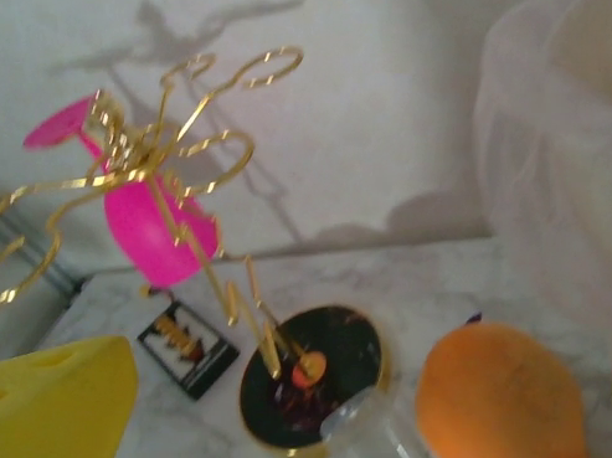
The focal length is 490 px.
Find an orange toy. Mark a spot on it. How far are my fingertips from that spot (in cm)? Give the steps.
Where the fingertips would meet: at (375, 365), depth ≈ 9.3 cm
Orange toy: at (498, 399), depth ≈ 32.2 cm
Forward = object depth − fingertip depth = 32.2 − 9.3 = 22.9 cm
Right of the fingertips ≈ 8.3 cm
Down from the fingertips ≈ 11.2 cm
Total distance = √(forward² + right² + down²) = √(22.9² + 8.3² + 11.2²) = 26.8 cm
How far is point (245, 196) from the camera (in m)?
0.602
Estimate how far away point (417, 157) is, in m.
0.510
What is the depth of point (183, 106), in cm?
51.8
